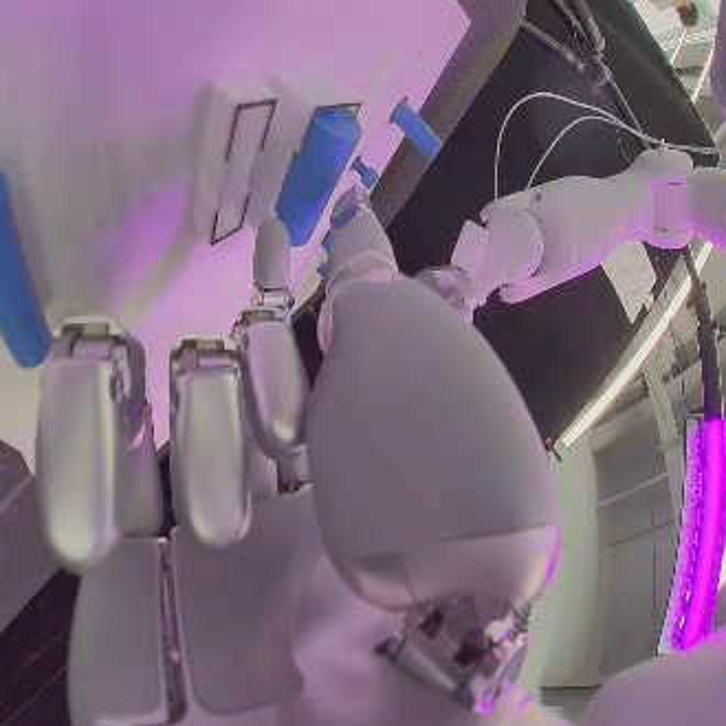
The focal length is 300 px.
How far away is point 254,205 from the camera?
11.8cm

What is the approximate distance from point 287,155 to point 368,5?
72mm

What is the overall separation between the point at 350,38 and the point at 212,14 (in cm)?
8.0

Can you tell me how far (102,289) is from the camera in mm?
82

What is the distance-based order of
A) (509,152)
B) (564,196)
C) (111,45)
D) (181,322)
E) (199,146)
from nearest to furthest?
(111,45), (199,146), (181,322), (564,196), (509,152)

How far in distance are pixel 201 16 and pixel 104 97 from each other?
32 mm

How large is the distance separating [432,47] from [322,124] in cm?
16.6

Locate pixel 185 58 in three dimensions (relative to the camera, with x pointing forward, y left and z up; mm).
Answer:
(54, 48, 67)

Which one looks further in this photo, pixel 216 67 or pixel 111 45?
pixel 216 67

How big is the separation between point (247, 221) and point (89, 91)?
3.41 inches

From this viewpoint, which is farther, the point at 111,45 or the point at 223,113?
the point at 223,113

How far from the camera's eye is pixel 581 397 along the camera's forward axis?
3.508 ft

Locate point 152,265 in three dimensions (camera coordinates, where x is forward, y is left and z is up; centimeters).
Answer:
(10.1, 8.8, 3.1)

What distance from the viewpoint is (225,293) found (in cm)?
17.6

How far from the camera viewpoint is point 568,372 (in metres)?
1.053

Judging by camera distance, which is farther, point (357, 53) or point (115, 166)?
point (357, 53)

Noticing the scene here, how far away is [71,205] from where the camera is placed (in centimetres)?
5.2

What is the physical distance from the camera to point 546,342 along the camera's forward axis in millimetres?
1039

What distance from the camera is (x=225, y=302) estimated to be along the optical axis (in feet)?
0.600

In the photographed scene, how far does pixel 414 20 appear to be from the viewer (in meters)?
0.133

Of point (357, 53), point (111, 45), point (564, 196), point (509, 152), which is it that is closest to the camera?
point (111, 45)

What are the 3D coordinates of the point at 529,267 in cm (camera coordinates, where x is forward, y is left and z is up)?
(33.1, -20.8, 8.8)

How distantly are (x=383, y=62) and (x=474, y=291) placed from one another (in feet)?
0.899
